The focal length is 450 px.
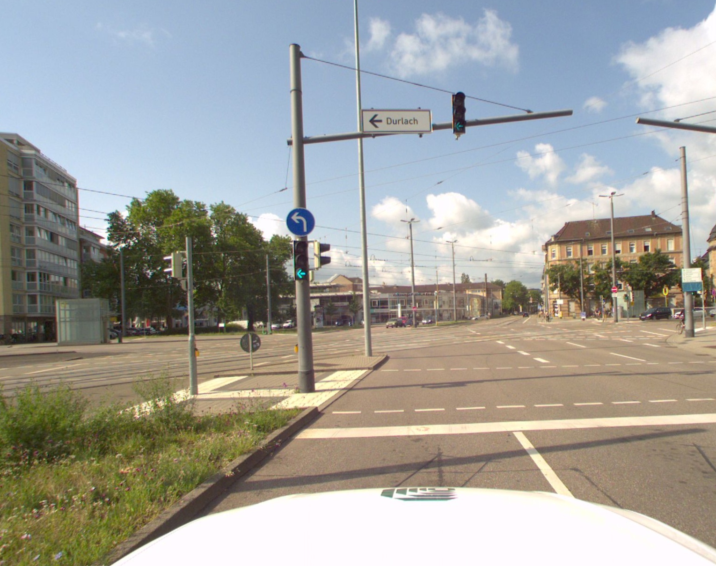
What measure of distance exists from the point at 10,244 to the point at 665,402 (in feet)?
220

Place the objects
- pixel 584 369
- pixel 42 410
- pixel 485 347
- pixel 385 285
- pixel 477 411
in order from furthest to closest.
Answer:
pixel 385 285 → pixel 485 347 → pixel 584 369 → pixel 477 411 → pixel 42 410

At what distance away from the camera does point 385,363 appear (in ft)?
49.6

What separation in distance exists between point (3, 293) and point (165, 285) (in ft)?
52.8

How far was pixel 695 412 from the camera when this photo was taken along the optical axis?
6.31 m

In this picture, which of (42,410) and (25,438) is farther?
(42,410)

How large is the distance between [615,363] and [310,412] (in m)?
10.8

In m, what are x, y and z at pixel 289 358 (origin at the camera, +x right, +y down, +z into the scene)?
(-2.67, 3.11, 19.04)

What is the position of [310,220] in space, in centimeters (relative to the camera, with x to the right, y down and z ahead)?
(-92, -128, 990)

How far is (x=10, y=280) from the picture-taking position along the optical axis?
59108 millimetres

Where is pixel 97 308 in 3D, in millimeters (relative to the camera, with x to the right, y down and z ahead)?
(-23893, 2534, 45616)

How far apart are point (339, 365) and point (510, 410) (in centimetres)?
752

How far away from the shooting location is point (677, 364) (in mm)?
12388

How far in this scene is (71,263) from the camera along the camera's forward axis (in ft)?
229

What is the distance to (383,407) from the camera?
7.81 meters

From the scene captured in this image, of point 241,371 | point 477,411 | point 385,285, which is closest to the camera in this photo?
point 477,411

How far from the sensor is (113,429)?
18.4ft

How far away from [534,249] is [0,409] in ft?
99.5

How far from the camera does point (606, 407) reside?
6.91 m

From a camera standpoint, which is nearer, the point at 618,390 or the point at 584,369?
the point at 618,390

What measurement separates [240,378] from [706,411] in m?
11.0

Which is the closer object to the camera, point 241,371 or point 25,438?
point 25,438

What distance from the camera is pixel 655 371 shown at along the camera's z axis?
11.0 metres
